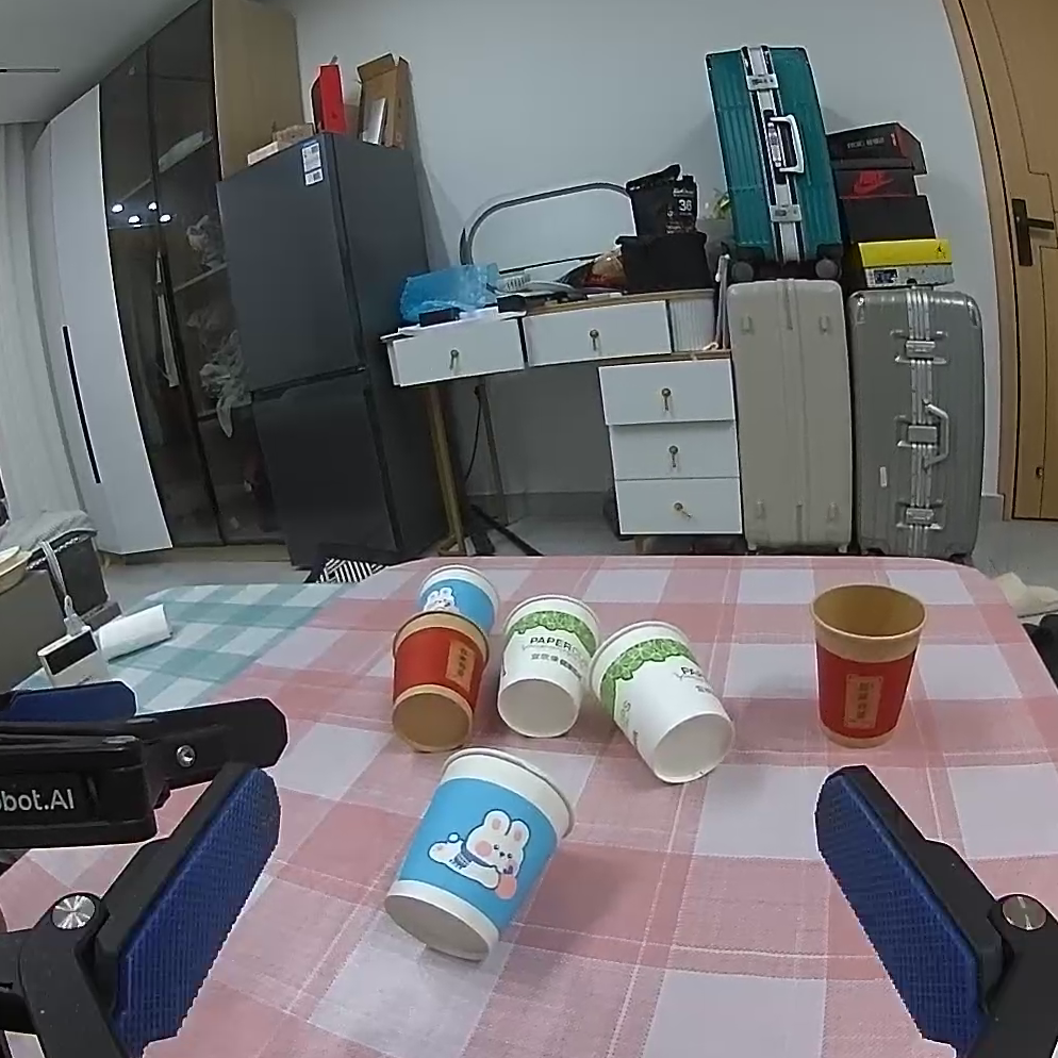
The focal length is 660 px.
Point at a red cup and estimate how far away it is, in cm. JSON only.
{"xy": [437, 646], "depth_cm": 46.5}
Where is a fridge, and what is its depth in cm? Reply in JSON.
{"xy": [318, 224], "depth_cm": 175.0}
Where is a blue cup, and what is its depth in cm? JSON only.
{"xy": [496, 820], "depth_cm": 29.4}
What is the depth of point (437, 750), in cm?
45.2
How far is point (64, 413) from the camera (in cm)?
262.2
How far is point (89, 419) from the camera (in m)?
2.565
